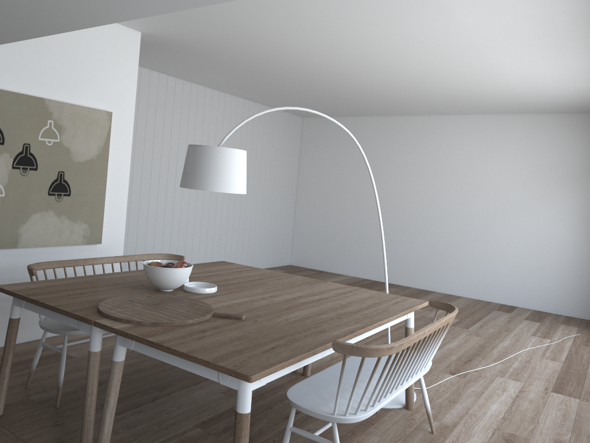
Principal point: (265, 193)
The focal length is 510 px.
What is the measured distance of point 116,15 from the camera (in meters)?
2.27

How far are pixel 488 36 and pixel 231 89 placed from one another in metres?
4.09

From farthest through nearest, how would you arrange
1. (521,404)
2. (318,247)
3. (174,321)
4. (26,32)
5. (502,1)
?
(318,247) > (521,404) > (502,1) > (26,32) > (174,321)

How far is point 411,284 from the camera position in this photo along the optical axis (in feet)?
27.6

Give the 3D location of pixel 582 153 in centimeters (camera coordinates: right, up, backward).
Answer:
(441, 56, -708)

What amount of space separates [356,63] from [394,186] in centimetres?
362

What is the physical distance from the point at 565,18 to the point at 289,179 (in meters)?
6.16

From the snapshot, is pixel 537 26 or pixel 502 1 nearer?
pixel 502 1

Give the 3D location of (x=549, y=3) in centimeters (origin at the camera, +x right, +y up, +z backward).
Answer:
(193, 130, -347)

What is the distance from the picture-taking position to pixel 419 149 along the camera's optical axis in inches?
331

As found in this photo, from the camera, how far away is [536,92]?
20.1 feet

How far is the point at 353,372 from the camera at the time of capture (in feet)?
9.29

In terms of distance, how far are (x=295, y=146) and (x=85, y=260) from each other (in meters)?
6.33

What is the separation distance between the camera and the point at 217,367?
195cm

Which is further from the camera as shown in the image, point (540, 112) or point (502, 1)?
point (540, 112)

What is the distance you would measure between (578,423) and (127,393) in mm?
3087

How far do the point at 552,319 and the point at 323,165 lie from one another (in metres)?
4.41

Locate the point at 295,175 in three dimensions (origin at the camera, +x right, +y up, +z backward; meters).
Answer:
(0.56, 0.35, -9.69)

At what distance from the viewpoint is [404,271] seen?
849 centimetres

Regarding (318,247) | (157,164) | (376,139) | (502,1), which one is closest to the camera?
(502,1)

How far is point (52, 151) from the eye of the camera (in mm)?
4231

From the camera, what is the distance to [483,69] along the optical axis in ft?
17.3

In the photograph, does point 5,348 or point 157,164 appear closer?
point 5,348
